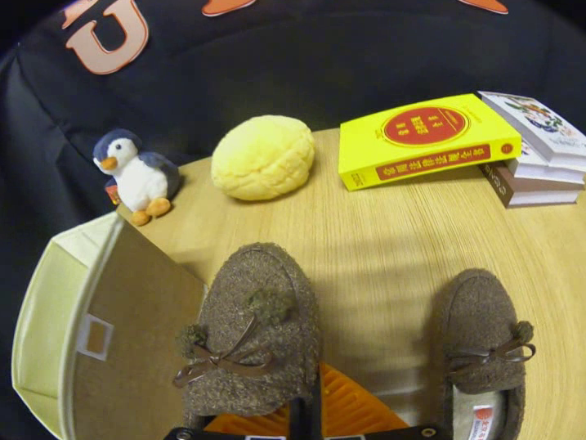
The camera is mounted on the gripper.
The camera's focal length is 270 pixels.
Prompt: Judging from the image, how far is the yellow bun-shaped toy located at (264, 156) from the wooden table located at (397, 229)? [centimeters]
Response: 21.2

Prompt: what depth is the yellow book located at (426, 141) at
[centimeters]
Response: 32.9

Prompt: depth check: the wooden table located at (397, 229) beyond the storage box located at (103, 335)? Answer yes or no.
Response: yes

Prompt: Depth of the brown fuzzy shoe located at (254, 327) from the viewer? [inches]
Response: 4.7

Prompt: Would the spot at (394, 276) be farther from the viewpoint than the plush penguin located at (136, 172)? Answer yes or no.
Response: no

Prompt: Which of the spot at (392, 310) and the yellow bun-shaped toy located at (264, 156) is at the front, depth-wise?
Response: spot at (392, 310)

